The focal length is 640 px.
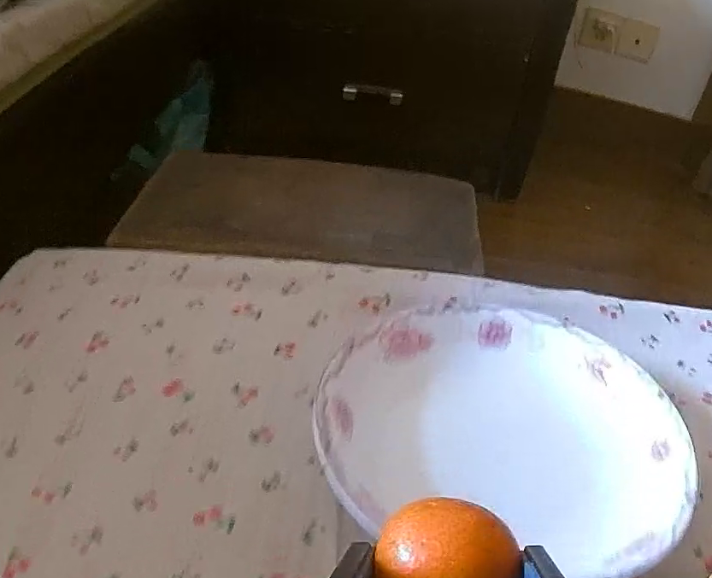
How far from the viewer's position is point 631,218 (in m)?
1.11

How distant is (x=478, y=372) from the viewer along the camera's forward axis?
1.123ft

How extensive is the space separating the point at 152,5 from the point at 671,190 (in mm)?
1058

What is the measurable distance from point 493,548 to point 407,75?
3.016 feet

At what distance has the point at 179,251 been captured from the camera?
43.9cm

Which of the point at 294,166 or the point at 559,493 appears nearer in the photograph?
the point at 559,493

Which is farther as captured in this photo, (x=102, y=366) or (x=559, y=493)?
(x=102, y=366)

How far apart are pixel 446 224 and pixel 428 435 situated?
0.748 ft

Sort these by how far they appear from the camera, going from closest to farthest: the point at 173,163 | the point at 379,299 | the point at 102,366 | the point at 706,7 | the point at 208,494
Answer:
1. the point at 208,494
2. the point at 102,366
3. the point at 379,299
4. the point at 173,163
5. the point at 706,7

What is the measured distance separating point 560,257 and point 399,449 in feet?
2.43

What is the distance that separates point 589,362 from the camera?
33.9 cm

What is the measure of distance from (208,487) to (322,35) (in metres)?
0.81

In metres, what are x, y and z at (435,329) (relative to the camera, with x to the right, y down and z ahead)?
(0.044, 0.022, 0.351)

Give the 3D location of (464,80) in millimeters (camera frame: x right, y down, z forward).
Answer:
(158, -330, 958)

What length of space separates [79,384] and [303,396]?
0.409 ft

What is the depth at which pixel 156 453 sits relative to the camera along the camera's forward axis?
0.955 ft

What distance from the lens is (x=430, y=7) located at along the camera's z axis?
2.930ft

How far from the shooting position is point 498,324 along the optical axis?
357 millimetres

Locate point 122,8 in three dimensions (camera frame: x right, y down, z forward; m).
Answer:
(-0.265, -0.321, 0.636)

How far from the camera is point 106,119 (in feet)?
2.12

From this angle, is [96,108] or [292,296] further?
[96,108]

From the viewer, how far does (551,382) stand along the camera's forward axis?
1.118 feet

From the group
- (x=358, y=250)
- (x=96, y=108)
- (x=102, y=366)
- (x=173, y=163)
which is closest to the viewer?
(x=102, y=366)
